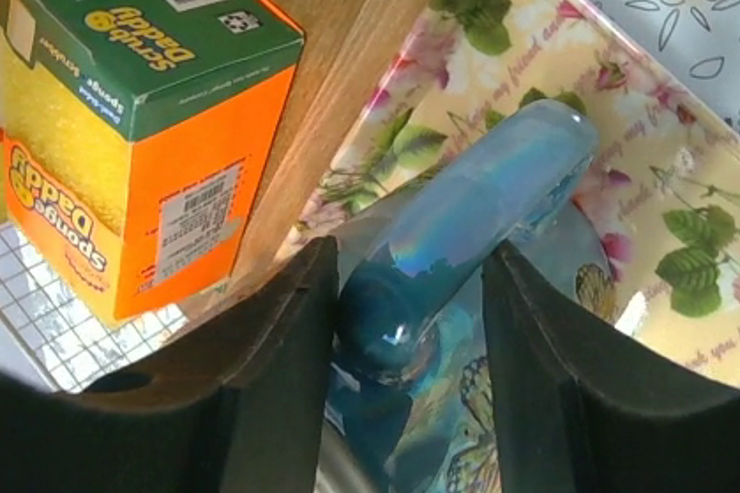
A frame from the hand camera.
For a narrow frame that holds only half the photo, left or right, which half should go in so the part of the tray at <737, 281> is included? Return JSON.
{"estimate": "right"}
If the camera rolled a full turn around its lens axis, which side of the image would the tray at <737, 281> be on, right or left? Return JSON.
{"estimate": "right"}
